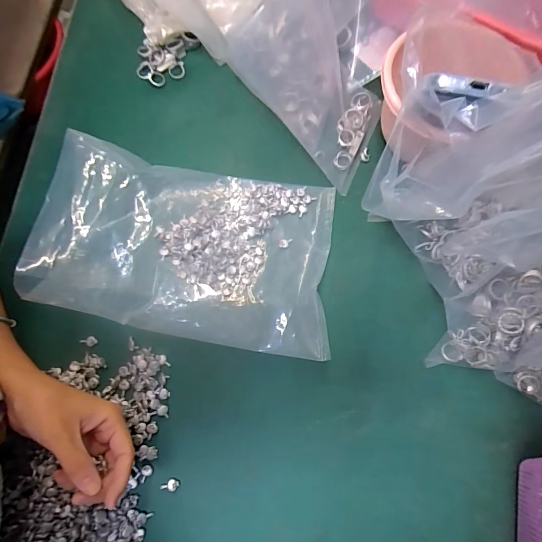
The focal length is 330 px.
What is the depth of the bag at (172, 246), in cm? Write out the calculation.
Edge pixels: (16, 262), (328, 333)
Real size ~ 32.6 cm
Apparent size = sqrt((328 - 16)**2 + (333 - 262)**2) = 320 px
Distance = focal length * real size / apparent size = 330 * 32.6 / 320 = 33.6 cm
